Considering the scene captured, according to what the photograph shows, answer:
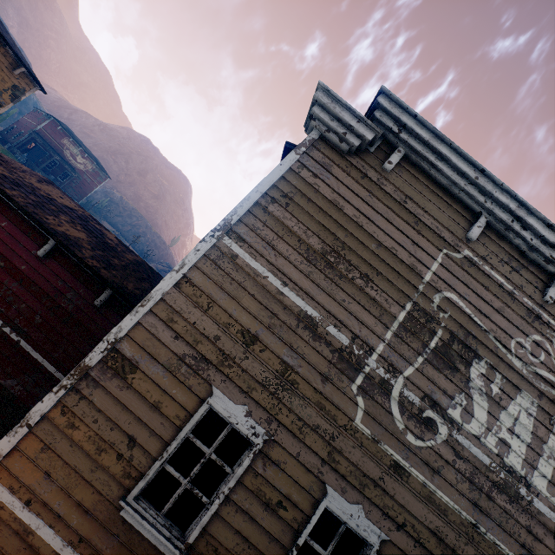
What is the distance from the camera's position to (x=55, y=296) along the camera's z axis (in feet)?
20.9

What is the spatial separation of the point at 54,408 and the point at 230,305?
249 centimetres

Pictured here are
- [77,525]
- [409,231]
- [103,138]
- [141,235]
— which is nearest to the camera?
[77,525]

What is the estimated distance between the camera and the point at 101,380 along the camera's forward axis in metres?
3.58

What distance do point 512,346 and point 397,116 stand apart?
4348 mm

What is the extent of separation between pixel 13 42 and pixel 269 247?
17538 mm

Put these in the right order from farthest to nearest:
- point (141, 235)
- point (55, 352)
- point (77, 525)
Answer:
point (141, 235), point (55, 352), point (77, 525)

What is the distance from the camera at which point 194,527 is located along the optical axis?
3389 mm

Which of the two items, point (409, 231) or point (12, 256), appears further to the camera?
point (12, 256)

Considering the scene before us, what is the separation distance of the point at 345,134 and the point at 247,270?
2.90 metres

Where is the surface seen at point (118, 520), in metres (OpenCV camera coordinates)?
(-1.89, 2.89, 3.30)

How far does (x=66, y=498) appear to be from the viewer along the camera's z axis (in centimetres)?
328

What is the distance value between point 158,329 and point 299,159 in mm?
3514

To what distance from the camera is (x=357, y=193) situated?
15.6 ft

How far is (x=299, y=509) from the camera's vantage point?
361 centimetres

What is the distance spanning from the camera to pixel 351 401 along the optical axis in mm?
4004

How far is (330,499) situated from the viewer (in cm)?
366

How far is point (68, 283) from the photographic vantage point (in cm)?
647

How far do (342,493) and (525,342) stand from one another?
3838 mm

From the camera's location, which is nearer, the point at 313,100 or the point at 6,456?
the point at 6,456

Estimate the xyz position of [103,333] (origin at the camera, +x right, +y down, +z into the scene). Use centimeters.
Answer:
(-398, 128, 636)

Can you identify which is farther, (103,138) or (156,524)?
(103,138)

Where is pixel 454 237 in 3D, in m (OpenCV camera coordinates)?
(3.12, -0.71, 4.88)
